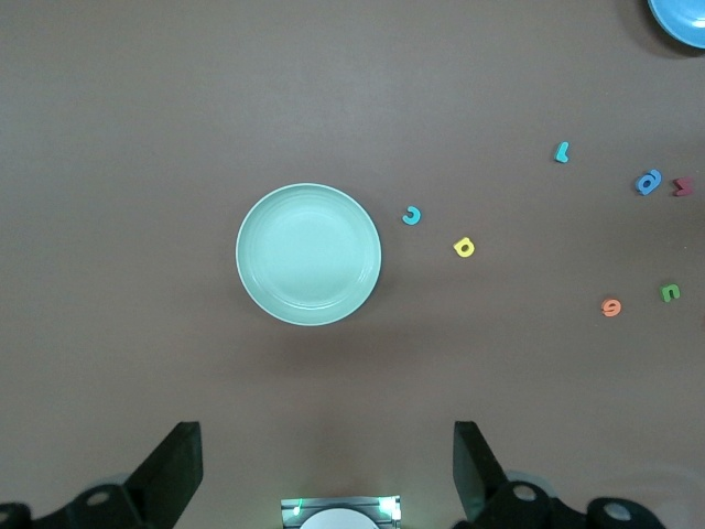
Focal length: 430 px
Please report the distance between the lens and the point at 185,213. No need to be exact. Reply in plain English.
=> 593mm or so.
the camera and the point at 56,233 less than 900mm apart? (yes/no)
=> Yes
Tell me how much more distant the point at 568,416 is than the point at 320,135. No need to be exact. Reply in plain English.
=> By about 97mm.
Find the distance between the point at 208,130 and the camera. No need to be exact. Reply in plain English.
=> Roughly 569mm from the viewpoint.
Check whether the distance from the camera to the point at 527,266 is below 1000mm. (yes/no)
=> Yes
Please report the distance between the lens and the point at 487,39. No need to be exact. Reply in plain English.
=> It's about 547mm away.
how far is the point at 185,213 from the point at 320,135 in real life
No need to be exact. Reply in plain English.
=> Around 216mm, point to point.
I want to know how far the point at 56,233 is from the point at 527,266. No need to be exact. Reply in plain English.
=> I'd say 671mm.
